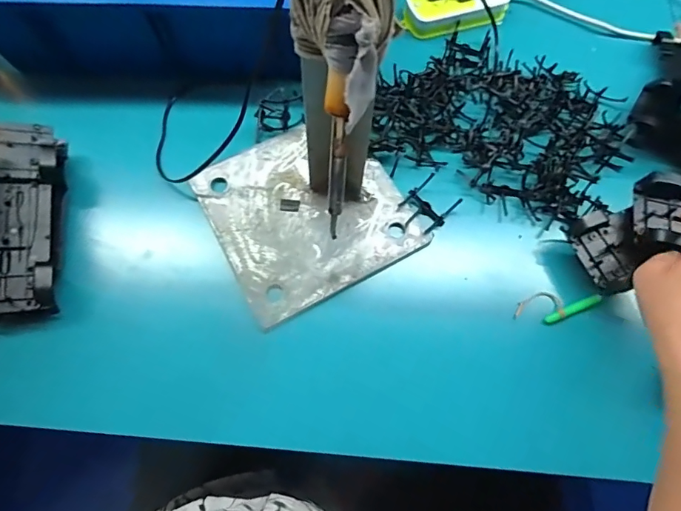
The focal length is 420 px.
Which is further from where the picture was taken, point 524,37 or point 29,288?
point 524,37

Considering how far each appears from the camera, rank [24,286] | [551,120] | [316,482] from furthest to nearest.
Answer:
[316,482], [551,120], [24,286]

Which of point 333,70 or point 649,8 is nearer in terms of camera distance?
point 333,70

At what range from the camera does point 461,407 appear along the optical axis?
0.41 m

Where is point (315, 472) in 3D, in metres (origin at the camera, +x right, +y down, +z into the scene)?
(-0.031, 0.277, 0.538)

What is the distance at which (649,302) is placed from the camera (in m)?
0.33

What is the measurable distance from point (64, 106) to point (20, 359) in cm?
32.3

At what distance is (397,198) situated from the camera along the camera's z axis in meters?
0.46

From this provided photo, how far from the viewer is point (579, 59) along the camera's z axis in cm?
54.1

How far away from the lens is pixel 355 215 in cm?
45.8

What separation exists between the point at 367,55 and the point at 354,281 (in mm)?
229

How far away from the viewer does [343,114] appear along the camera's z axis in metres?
0.28

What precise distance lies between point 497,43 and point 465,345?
1.277 feet

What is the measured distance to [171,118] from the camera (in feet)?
1.66

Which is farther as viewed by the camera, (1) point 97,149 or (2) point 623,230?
(1) point 97,149

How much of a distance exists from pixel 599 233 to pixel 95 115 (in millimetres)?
607

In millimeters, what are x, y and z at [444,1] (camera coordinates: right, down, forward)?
(134, -325, 540)

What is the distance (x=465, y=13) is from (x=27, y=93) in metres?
0.57

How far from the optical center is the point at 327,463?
1.760 feet

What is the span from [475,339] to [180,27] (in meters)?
0.46

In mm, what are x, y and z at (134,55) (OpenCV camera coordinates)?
(-236, -229, 490)

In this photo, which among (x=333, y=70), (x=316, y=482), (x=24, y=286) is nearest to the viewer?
(x=333, y=70)

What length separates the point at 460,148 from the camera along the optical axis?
1.610ft
